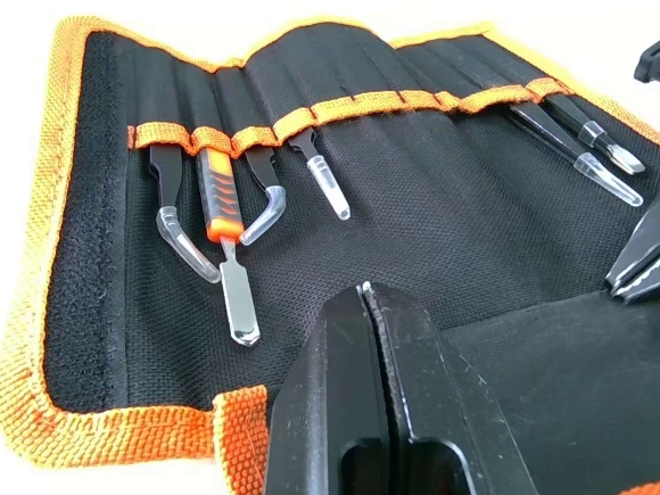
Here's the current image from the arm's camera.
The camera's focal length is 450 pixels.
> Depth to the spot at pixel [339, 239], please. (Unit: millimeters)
~126 millimeters
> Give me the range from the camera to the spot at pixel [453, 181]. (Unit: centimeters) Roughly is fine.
~14 centimeters
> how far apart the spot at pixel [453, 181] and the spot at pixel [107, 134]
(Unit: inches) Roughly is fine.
~4 inches
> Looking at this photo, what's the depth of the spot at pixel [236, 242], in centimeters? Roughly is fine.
~13 centimeters
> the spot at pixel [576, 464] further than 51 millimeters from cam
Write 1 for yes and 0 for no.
1
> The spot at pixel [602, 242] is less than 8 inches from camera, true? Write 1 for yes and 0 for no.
1
